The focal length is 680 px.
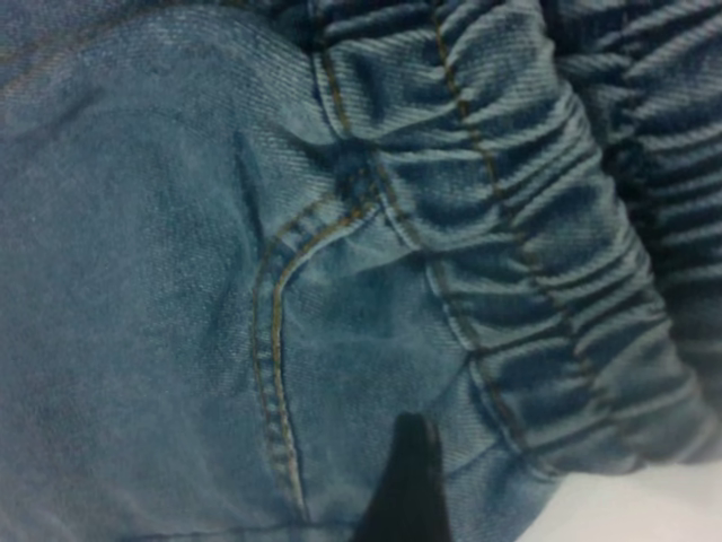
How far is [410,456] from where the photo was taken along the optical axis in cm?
10.7

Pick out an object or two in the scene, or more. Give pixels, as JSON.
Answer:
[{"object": "waistband", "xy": [529, 226]}]

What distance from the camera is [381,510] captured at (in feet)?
0.309
